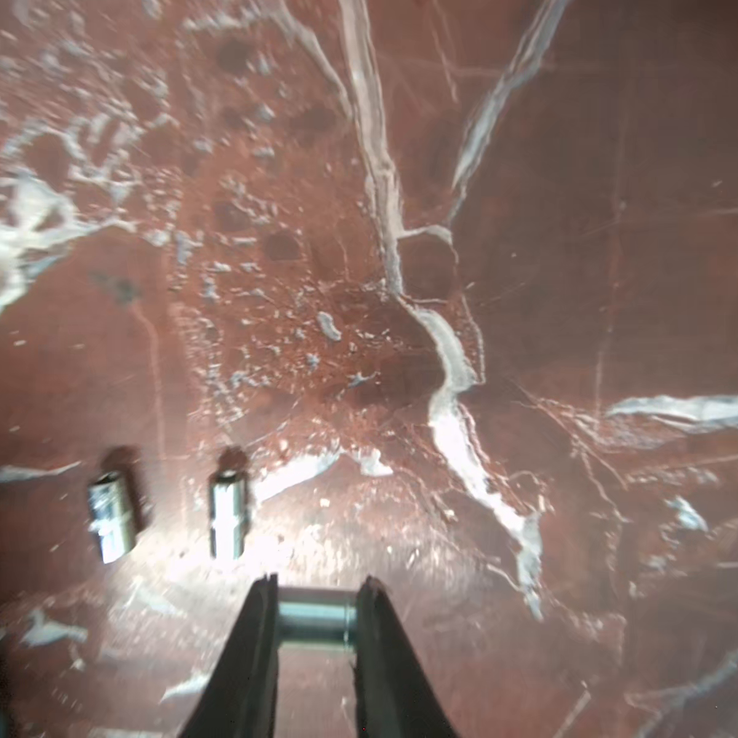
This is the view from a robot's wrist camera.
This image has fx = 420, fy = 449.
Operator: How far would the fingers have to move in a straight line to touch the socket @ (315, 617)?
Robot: 4 millimeters
